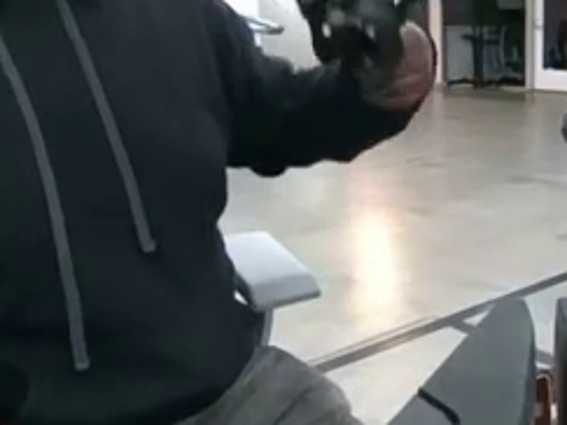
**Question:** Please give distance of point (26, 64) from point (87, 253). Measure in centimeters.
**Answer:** Roughly 14.1 cm

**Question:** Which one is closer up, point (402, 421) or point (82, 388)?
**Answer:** Point (402, 421)

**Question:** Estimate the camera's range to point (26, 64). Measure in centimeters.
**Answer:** Roughly 59.0 cm

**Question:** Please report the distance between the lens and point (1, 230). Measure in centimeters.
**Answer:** Roughly 57.6 cm

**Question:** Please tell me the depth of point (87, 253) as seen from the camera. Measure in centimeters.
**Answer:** Roughly 60.4 cm

